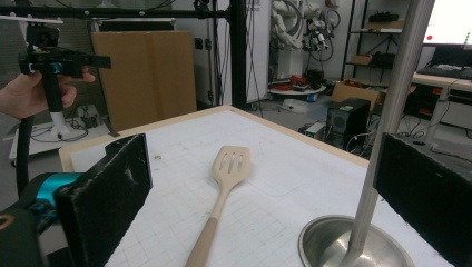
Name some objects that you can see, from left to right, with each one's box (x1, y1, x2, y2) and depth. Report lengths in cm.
1. large cardboard box: [92, 31, 196, 131], 197.0 cm
2. beige slotted spatula: [186, 146, 250, 267], 50.0 cm
3. metal ladle: [299, 0, 434, 267], 20.6 cm
4. black computer tower: [325, 98, 371, 151], 170.7 cm
5. large cardboard box: [332, 82, 385, 113], 260.5 cm

